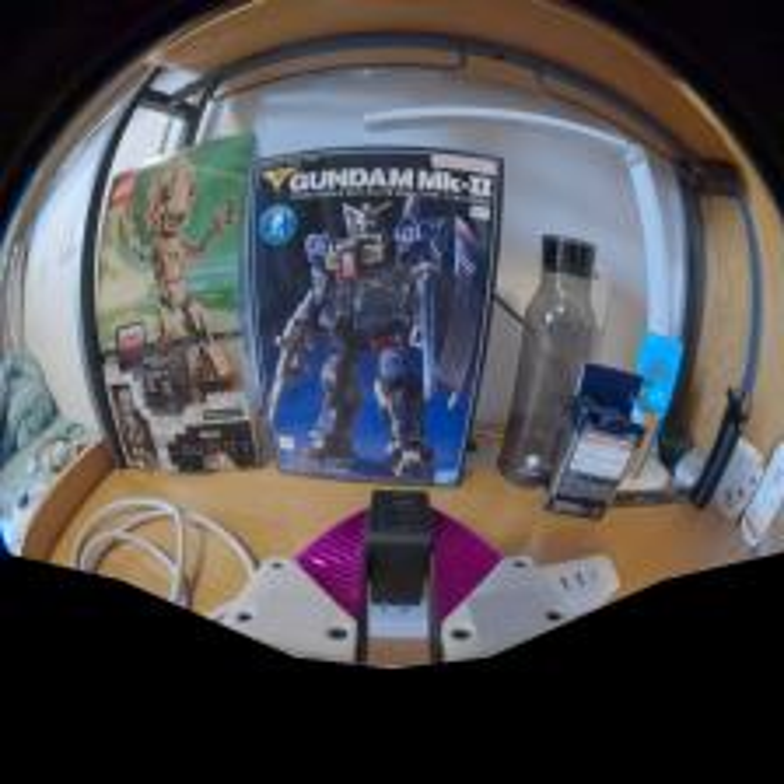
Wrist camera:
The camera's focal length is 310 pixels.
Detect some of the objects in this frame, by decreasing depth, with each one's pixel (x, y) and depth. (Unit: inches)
1. grey transparent water bottle: [558, 334], 9.4 in
2. blue Gundam model box: [372, 274], 8.3 in
3. dark blue small box: [607, 432], 8.2 in

